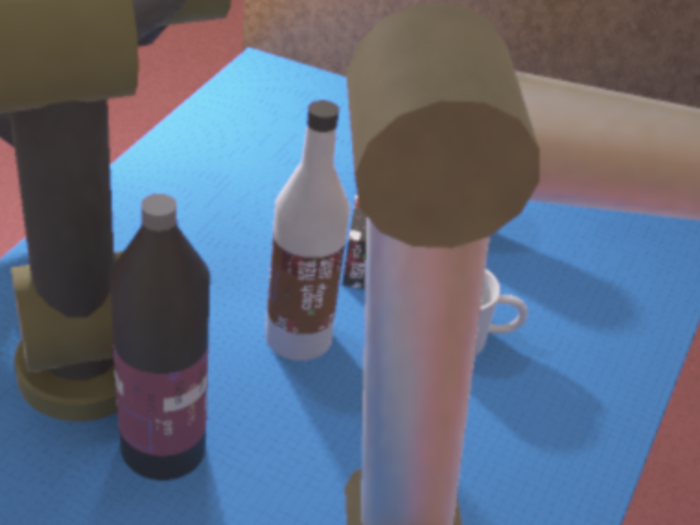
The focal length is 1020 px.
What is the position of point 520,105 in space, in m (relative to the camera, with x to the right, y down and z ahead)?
(0.081, -0.076, 0.524)

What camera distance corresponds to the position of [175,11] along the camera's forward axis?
100.8cm

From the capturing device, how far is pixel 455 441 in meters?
0.693

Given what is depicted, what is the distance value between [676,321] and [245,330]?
19.66 inches

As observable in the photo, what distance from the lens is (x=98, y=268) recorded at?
3.091 feet

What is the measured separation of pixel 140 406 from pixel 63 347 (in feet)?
0.378

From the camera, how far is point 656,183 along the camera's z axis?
0.631m

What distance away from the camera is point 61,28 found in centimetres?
75.3

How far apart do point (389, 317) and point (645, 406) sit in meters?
0.621

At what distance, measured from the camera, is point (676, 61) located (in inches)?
54.86

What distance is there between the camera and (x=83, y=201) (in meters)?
0.876

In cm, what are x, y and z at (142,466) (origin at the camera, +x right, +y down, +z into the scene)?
(-20.3, 20.1, 97.9)

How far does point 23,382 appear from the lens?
1023mm
